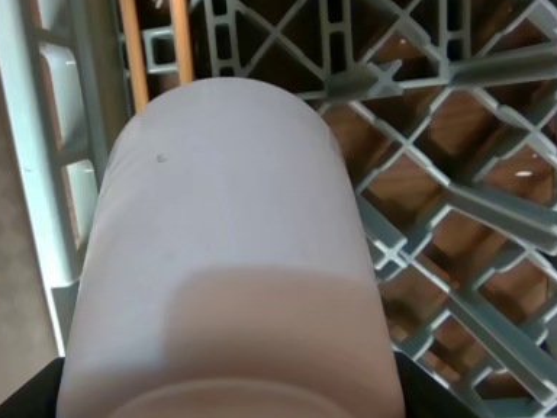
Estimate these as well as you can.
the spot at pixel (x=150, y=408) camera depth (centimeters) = 6.4
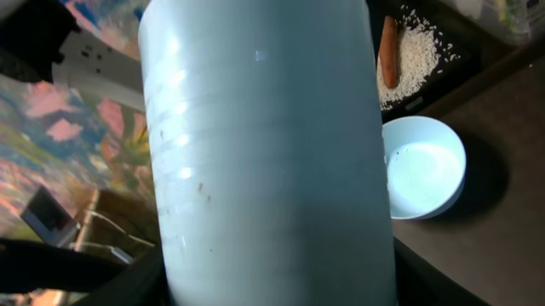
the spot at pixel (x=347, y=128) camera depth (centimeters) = 6.7
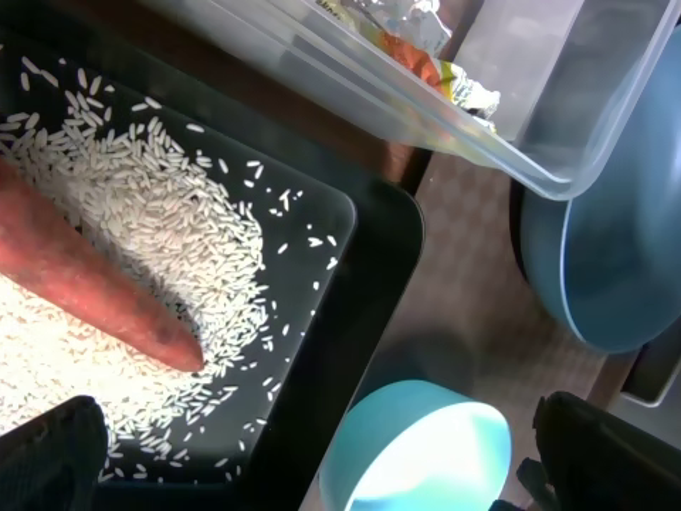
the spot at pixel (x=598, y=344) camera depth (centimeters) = 30.0
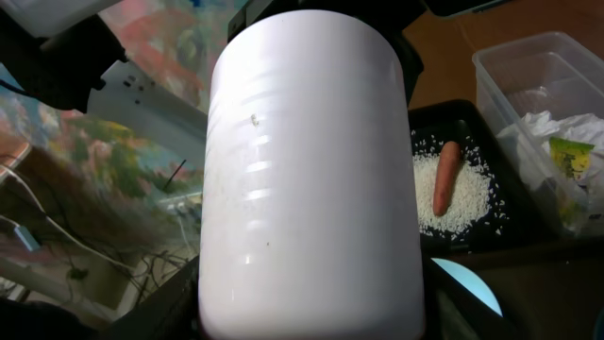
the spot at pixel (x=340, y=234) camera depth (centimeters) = 6.3
